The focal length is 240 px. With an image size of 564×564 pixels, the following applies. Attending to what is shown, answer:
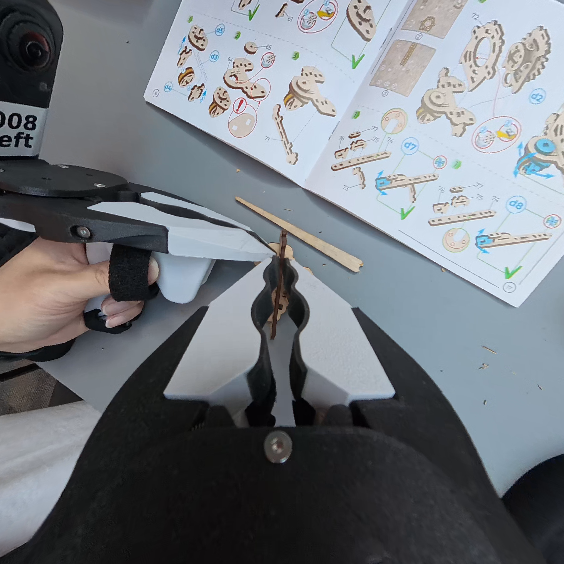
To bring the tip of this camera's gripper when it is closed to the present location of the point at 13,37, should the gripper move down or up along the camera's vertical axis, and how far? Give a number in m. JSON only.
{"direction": "up", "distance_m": 0.096}

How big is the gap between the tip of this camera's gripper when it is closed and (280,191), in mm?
56

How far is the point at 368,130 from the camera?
0.150 m

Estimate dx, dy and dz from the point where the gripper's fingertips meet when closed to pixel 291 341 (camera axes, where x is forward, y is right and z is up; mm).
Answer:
(26, 9, -58)

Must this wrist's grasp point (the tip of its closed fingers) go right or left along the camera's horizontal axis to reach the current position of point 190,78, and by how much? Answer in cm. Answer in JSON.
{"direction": "left", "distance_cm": 6.7}

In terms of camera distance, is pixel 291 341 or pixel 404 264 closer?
pixel 404 264

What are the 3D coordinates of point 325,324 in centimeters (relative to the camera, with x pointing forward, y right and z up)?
(8.7, 1.6, -1.6)

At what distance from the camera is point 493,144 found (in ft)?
0.449

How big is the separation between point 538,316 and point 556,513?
0.354 ft

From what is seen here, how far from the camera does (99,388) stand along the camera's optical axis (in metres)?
0.231

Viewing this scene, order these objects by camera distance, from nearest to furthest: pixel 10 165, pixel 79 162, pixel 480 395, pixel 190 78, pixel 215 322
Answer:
pixel 215 322
pixel 10 165
pixel 480 395
pixel 190 78
pixel 79 162

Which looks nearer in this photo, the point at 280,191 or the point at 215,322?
the point at 215,322

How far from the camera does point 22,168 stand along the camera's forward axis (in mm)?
133

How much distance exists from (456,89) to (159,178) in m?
0.213

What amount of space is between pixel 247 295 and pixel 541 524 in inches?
8.23

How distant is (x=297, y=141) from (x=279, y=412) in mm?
199

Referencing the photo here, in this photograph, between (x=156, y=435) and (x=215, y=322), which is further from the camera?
(x=215, y=322)

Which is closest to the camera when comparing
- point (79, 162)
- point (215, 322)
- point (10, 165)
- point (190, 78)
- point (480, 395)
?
point (215, 322)

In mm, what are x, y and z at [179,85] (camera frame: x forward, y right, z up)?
(181, -78, 150)

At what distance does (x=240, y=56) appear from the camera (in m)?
0.164

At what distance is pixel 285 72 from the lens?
0.154 m

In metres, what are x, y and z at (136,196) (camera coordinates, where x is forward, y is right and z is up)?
(0.160, -0.099, 0.058)

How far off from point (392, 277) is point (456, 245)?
41 millimetres

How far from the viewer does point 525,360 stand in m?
0.143

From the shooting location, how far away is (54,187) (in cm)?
12.1

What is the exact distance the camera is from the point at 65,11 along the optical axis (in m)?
0.204

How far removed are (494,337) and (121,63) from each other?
1.127 feet
